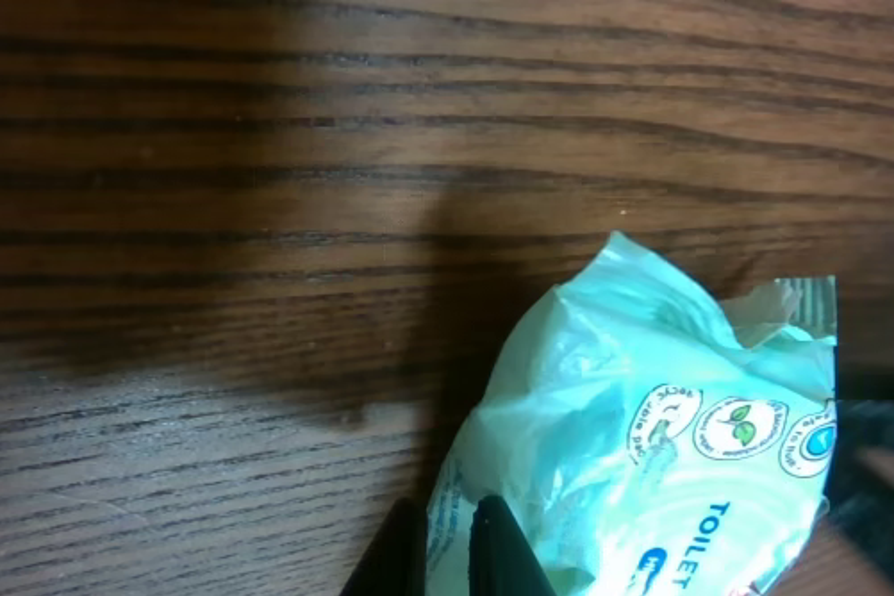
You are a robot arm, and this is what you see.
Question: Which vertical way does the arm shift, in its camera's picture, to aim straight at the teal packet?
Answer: Looks like up.

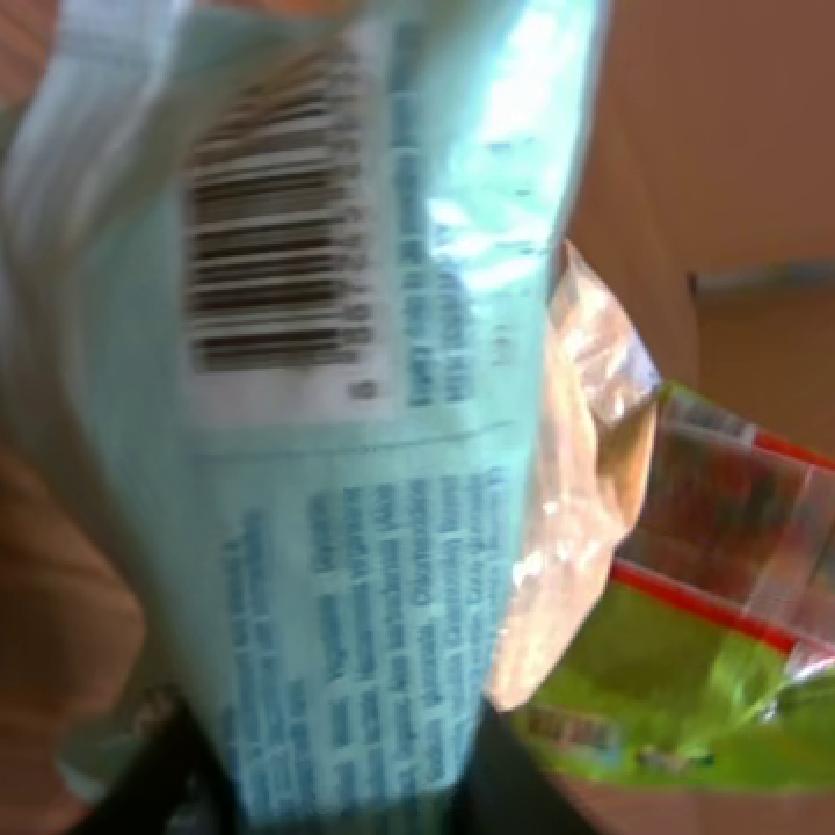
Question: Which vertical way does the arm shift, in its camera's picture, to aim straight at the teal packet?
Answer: Looks like up.

